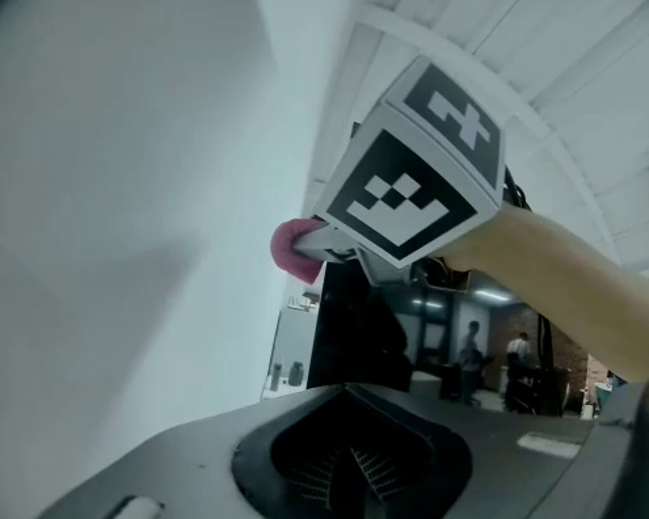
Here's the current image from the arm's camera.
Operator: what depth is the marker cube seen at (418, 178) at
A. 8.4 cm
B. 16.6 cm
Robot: A
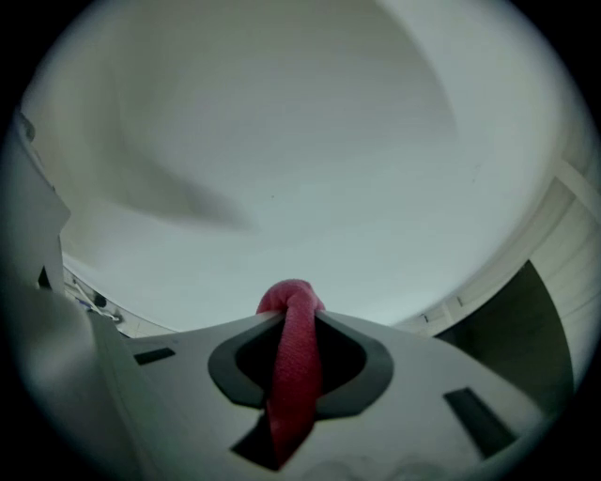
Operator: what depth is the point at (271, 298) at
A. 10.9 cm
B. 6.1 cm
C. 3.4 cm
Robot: A
